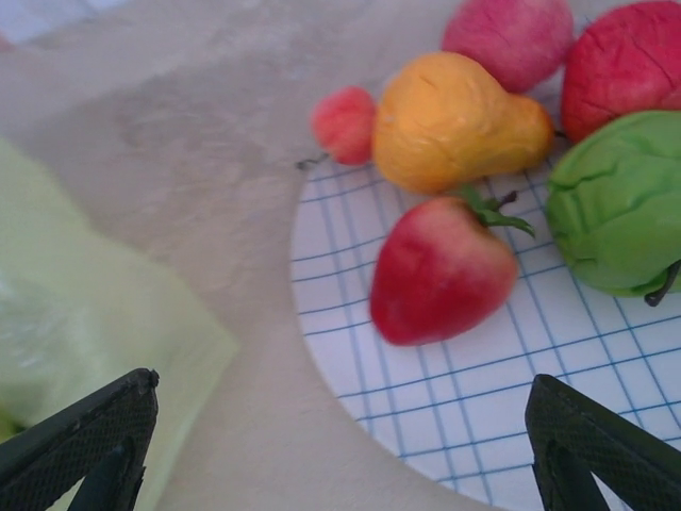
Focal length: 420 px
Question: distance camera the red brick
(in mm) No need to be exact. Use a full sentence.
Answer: I can't see the red brick here.

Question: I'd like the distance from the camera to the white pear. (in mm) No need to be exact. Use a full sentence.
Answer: I can't spot any white pear.

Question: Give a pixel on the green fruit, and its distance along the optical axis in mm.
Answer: 623,202, 142 mm

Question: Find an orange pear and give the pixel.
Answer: 452,122

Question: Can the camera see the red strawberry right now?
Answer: Yes.

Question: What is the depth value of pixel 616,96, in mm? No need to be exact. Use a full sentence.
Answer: Pixel 616,96 sits 169 mm from the camera.

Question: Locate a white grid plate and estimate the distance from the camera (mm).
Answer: 479,405, 193 mm

